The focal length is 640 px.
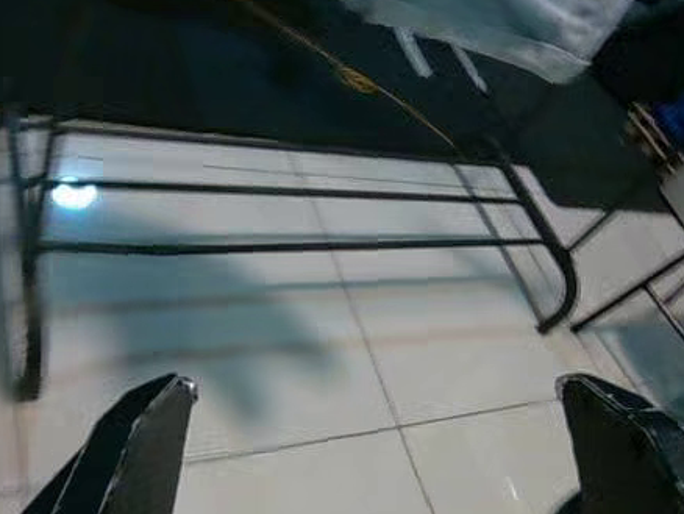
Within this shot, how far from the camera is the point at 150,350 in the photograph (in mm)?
894

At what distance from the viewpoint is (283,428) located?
2.991ft

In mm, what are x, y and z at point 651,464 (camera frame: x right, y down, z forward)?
(41, 27, 82)

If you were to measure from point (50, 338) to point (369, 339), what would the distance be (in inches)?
19.86

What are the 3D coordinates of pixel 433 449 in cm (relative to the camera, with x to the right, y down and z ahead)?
(14.8, 31.2, 101.1)

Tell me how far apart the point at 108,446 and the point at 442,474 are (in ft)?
3.22

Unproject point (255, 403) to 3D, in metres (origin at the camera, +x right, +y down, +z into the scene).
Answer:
(-0.127, 0.215, 0.915)

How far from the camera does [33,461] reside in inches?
29.53

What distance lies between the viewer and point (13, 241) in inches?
35.80

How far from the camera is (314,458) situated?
0.91 metres

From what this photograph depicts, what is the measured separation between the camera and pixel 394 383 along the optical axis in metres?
1.05

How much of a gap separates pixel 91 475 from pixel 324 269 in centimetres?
106.5

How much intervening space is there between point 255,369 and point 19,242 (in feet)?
1.22

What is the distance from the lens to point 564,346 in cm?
132.2

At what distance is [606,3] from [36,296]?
68.4cm

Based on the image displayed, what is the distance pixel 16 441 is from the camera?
0.76 meters

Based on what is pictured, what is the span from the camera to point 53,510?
7.2cm
